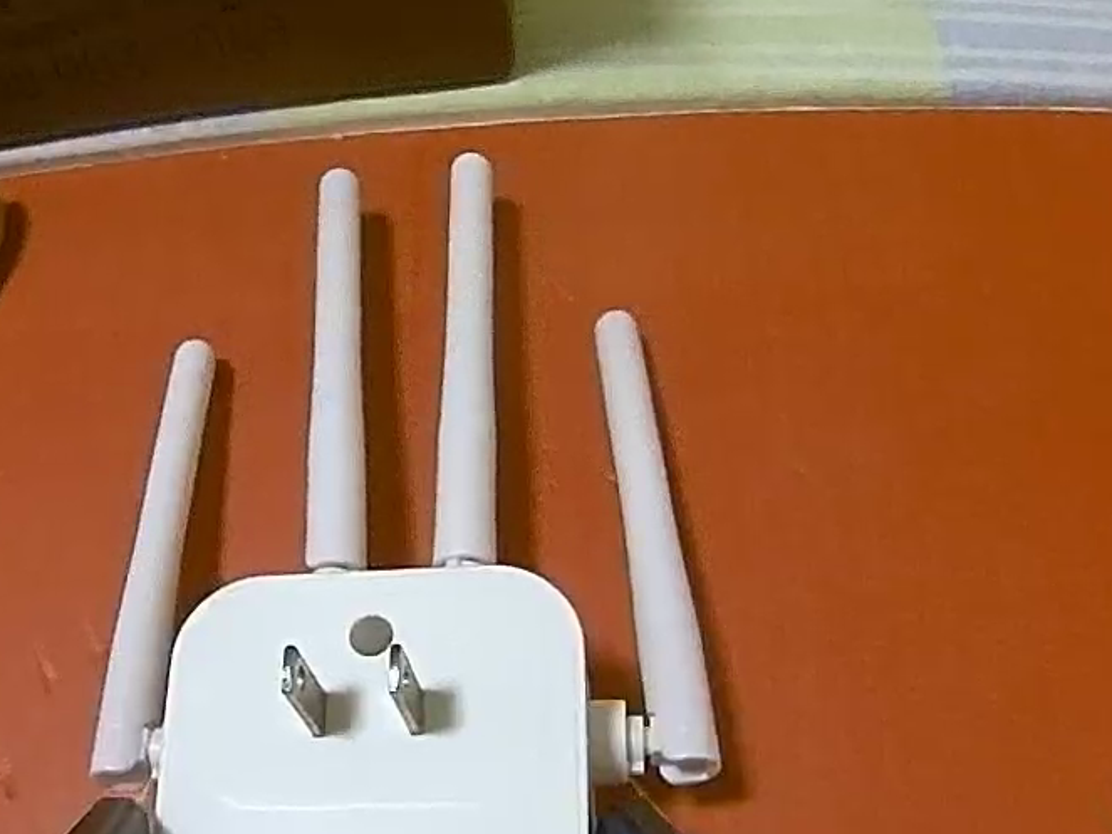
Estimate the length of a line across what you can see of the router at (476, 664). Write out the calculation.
Actual size ≈ 9.5 cm
Edge pixels: (101, 707), (699, 640)
Size in the image = sqrt((699 - 101)^2 + (707 - 640)^2) = 602 px
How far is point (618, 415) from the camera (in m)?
0.207
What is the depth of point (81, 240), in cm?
25.5
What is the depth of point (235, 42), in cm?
24.1
